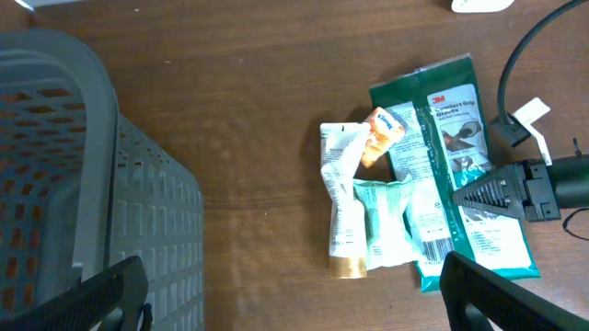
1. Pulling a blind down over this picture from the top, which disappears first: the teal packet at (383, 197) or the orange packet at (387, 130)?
The orange packet
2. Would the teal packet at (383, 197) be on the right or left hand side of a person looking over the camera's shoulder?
Right
